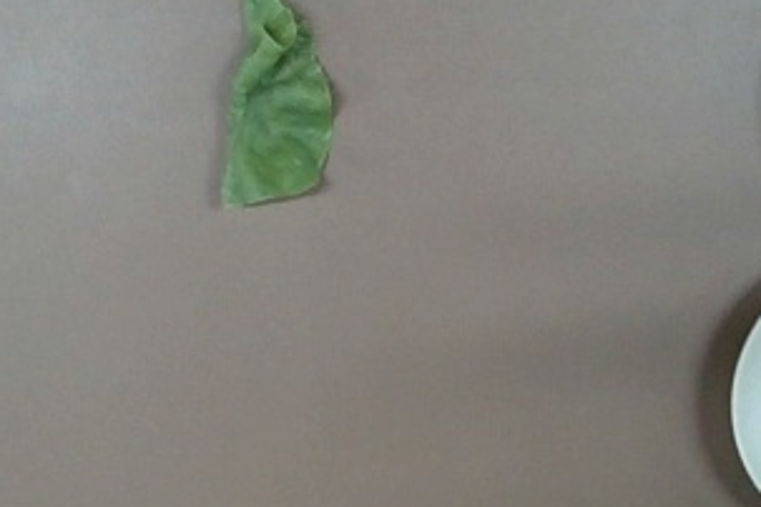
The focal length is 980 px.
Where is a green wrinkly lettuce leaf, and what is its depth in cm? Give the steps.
Pixel: (280, 104)
Edges: (234, 82), (329, 91)
Size in pixels = sqrt((329 - 234)^2 + (91 - 82)^2) = 95 px
Real size: about 5.8 cm
Distance from the camera = focal length * real size / size in pixels = 980 * 5.8 / 95 = 59.8 cm
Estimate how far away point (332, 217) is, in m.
0.620
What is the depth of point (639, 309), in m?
0.626
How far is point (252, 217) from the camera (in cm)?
62.1
